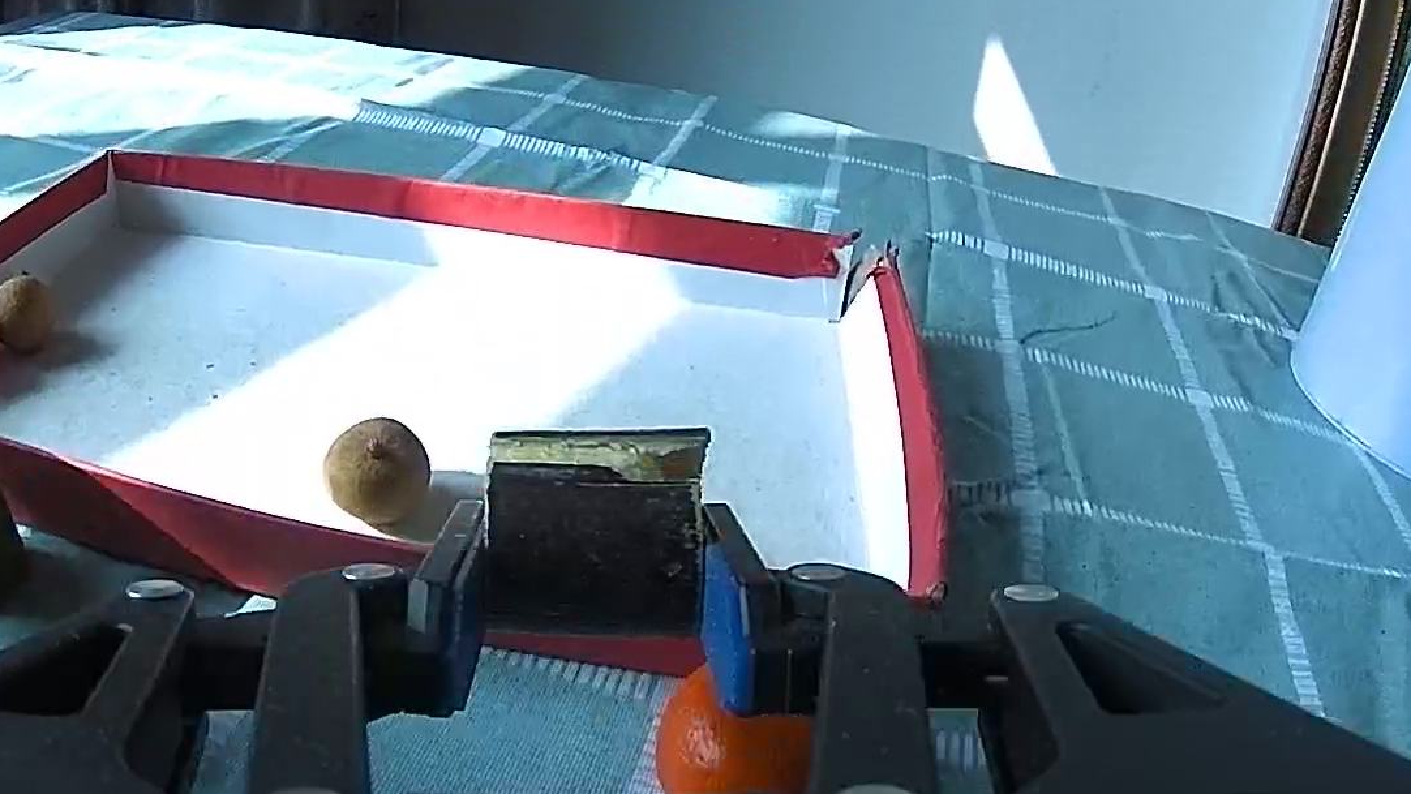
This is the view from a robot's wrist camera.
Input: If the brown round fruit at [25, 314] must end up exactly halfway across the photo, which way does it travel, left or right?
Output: Right.
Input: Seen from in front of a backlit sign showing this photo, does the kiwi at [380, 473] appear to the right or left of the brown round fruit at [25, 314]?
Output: Right.
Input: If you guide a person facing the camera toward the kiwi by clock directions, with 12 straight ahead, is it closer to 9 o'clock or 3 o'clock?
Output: 3 o'clock.
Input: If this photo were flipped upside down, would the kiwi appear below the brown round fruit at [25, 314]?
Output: No.
